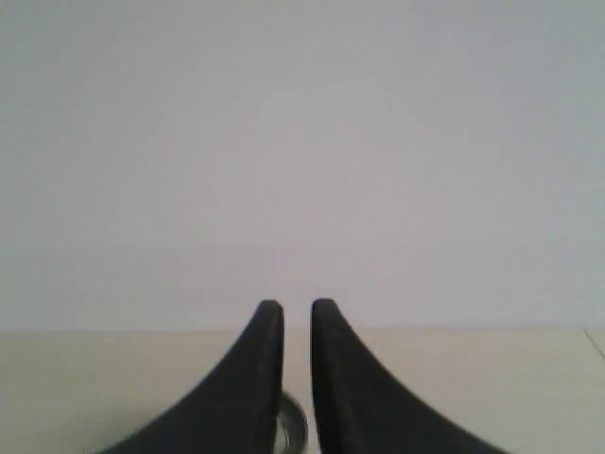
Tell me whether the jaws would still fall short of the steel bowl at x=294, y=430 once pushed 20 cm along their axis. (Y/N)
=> Y
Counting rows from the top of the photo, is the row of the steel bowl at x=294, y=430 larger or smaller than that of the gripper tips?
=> larger
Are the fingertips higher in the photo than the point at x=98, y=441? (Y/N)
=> Y
